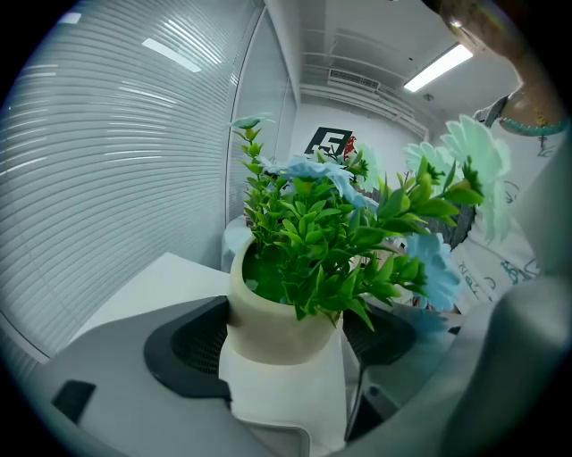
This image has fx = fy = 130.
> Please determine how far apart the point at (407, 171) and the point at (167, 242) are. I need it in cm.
approx. 403.1 cm
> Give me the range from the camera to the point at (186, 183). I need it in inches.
approx. 20.1 in
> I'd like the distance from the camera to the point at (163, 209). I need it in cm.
approx. 42.3 cm
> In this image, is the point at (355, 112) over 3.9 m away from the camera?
nope
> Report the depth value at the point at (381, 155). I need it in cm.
approx. 233.2 cm
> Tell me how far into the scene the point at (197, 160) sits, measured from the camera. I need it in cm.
approx. 53.1 cm
